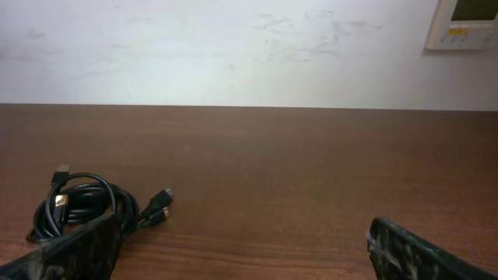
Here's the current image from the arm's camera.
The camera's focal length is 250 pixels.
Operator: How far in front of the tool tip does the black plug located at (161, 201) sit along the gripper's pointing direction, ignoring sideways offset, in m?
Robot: 0.192 m
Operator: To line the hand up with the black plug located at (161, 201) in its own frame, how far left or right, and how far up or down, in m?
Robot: left 0.112 m, down 0.138 m
